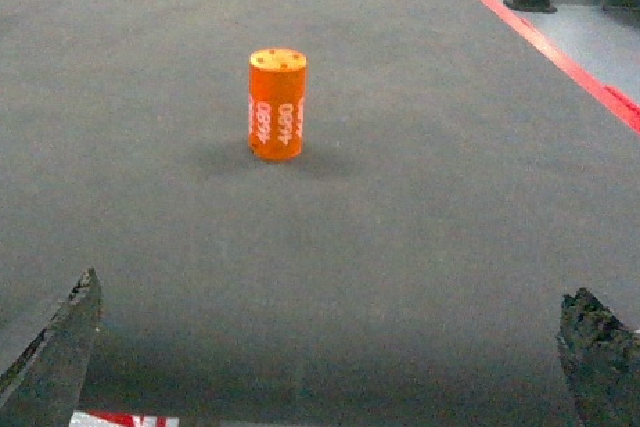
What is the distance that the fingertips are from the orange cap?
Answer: 34.3 cm.
